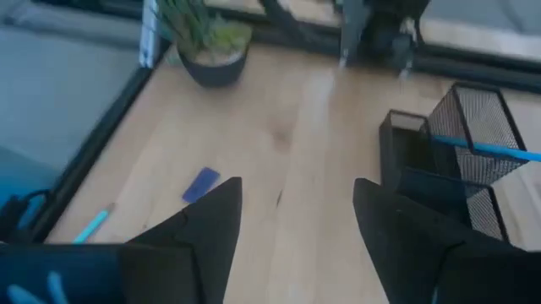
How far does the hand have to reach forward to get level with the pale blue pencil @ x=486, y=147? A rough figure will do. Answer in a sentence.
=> The along-axis distance from the fingertips to the pale blue pencil @ x=486, y=147 works out to 17cm.
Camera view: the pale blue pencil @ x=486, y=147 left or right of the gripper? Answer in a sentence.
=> Compared with the jaws, the pale blue pencil @ x=486, y=147 is off to the right.
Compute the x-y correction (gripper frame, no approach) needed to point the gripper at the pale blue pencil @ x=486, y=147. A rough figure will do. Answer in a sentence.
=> The in-plane displacement from the gripper axis to the pale blue pencil @ x=486, y=147 amounts to 22cm to the right and 4cm down.
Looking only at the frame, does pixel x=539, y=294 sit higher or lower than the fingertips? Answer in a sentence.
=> In the frame, pixel x=539, y=294 appears lower than the fingertips.
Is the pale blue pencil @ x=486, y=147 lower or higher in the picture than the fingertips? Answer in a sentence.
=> The pale blue pencil @ x=486, y=147 is higher in the picture.
